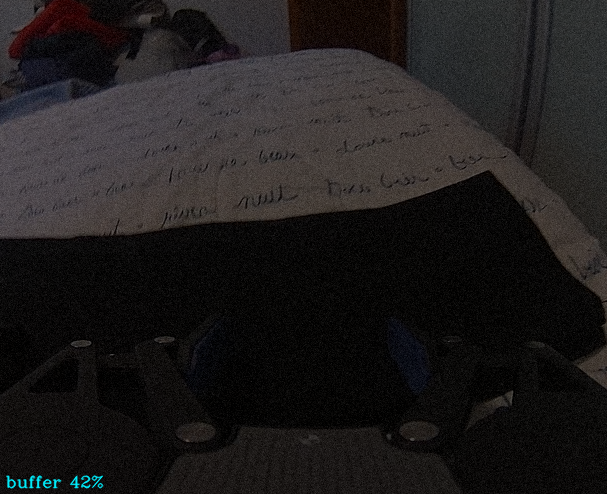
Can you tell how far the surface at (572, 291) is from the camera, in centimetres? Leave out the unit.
15.3
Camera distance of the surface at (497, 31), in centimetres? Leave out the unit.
76.1
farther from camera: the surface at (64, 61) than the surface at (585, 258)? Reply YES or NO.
YES
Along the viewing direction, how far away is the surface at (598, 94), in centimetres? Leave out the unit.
50.6
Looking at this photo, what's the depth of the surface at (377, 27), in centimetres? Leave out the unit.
224.3
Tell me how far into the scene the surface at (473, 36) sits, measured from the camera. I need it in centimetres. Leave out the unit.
87.8
